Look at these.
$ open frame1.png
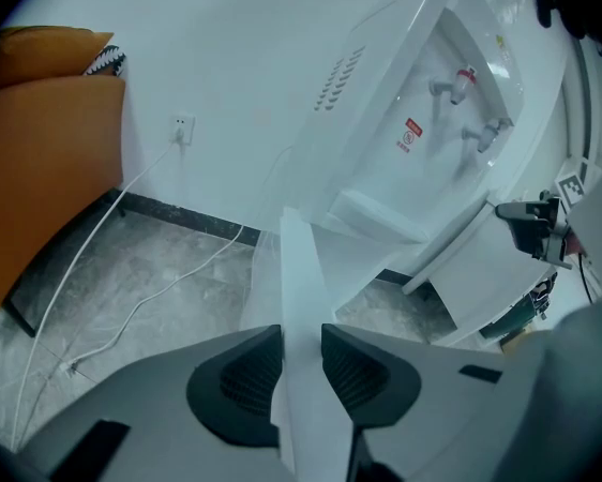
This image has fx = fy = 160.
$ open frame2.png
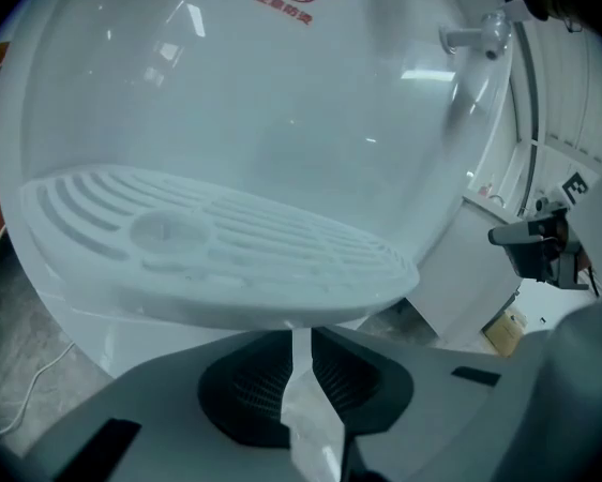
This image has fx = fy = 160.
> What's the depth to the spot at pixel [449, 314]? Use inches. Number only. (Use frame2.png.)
21.7
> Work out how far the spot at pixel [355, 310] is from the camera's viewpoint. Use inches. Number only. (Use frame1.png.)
25.5
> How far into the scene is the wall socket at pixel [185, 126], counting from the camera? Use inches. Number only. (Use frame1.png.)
14.3
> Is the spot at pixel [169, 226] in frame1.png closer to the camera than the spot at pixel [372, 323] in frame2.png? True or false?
True
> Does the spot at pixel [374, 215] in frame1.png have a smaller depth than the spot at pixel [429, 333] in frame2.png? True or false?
True
